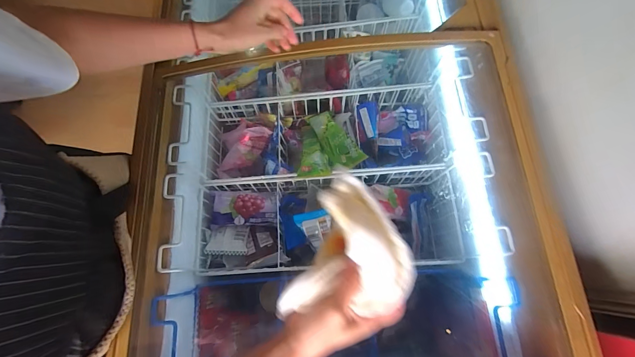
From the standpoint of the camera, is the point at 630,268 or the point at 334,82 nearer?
the point at 630,268

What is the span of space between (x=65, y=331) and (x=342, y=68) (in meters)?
0.716

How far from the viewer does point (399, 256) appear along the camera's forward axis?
1.020 feet

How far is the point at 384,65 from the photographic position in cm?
79.3

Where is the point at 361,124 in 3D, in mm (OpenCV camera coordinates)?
(104, -129, 712)

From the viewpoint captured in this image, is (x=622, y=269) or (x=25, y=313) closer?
(x=25, y=313)

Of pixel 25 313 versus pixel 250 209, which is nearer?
pixel 25 313

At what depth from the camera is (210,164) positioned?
686 millimetres

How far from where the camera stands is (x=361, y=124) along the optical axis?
28.01 inches

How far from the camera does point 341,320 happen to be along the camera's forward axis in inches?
11.66

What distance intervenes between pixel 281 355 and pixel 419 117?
0.576 metres

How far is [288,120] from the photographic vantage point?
0.734m

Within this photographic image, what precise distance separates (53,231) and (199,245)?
318 mm

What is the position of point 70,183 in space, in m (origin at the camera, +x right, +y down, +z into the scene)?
(-0.270, 0.005, 0.328)

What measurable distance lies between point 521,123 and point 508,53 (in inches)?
4.70

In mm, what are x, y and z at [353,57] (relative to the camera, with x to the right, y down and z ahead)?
(89, -302, 745)

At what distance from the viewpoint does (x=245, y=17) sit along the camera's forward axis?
0.414 metres

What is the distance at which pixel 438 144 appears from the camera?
2.095ft

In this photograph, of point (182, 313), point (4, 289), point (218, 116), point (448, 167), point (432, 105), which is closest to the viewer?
point (4, 289)

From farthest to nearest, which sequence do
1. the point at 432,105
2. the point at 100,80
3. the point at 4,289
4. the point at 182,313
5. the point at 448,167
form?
the point at 432,105 → the point at 448,167 → the point at 182,313 → the point at 100,80 → the point at 4,289

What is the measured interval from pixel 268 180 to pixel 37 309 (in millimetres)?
396

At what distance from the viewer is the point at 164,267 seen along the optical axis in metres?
0.509

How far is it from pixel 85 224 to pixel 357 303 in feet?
1.089
